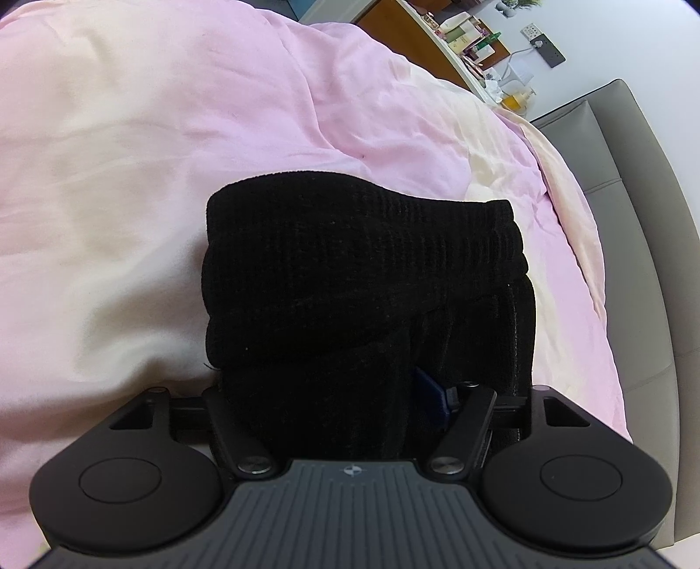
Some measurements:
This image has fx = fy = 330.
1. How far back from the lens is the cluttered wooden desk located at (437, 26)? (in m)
0.945
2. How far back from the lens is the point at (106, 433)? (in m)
0.058
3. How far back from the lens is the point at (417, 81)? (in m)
0.293
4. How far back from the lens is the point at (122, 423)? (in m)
0.070
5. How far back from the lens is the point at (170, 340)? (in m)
0.089
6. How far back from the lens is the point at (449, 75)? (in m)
0.893
